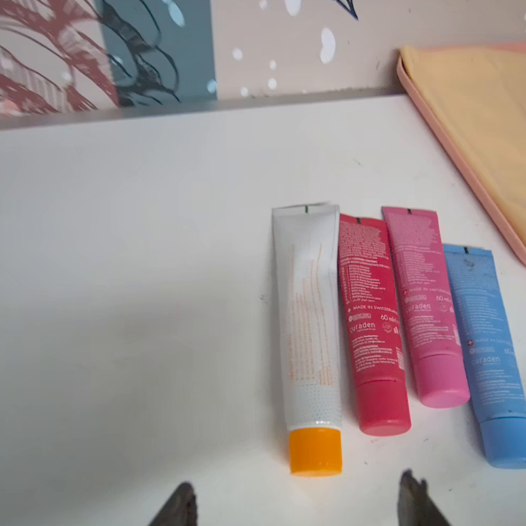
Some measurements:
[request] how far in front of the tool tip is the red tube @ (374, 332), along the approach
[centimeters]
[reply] ~12.2 centimeters.
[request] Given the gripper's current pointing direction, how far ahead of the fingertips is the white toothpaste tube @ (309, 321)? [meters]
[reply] ~0.122 meters.
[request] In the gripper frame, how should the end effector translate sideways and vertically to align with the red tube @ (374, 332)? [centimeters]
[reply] 4.9 centimeters to the right, then 3.1 centimeters down.
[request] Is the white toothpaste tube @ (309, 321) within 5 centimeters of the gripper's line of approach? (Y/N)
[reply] Y.
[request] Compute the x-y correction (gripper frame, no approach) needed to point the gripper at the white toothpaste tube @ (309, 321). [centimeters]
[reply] 1.0 centimeters to the right, then 2.3 centimeters down.
